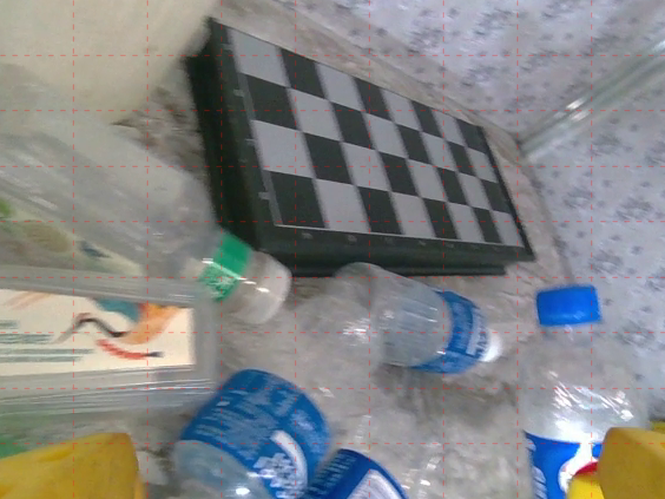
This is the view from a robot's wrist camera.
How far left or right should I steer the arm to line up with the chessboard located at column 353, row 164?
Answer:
left by 0.009 meters
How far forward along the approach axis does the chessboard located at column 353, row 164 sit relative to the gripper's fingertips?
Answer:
approximately 0.297 meters
